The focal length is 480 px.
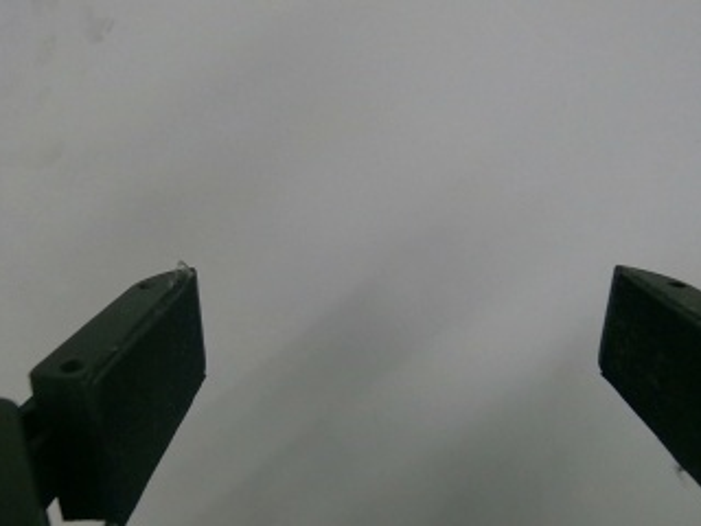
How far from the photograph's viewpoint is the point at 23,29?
190mm

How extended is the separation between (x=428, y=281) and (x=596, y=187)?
6.4 cm

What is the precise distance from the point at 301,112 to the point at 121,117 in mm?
68

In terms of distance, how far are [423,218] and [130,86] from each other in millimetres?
122

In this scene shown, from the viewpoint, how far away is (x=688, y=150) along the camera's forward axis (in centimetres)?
15.7

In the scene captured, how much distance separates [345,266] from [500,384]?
0.197ft

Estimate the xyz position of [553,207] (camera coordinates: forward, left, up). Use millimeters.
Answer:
(154, -66, 18)

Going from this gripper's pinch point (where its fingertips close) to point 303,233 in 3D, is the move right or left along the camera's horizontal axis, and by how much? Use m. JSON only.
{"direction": "left", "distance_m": 0.025}

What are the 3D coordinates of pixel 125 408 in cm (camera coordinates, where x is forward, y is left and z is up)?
(6.8, 3.2, -2.1)

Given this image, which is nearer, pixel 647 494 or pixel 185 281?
pixel 185 281

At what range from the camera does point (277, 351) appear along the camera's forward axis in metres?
0.150

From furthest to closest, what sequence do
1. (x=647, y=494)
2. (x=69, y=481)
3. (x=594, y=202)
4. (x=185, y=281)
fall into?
(x=594, y=202)
(x=647, y=494)
(x=185, y=281)
(x=69, y=481)

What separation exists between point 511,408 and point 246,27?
0.545ft

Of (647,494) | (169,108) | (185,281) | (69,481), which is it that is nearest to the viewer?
(69,481)

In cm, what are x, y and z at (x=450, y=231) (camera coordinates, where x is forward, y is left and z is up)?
(15.4, -3.2, 1.0)

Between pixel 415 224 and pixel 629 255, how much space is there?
68 mm

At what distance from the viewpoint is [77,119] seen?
178 millimetres

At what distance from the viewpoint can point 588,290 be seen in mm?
146

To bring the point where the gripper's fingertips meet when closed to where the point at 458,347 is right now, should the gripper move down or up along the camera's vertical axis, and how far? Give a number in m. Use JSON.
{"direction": "down", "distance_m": 0.018}

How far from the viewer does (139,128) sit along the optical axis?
0.175 meters

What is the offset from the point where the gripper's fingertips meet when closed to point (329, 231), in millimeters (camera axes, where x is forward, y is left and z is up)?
(45, 17, 18)

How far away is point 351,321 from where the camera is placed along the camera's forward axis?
150 mm

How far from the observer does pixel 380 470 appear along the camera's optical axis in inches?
5.45

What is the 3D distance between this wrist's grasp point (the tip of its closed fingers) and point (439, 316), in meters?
0.040

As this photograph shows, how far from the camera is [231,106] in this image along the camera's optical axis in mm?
174

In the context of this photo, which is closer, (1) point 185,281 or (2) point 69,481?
(2) point 69,481
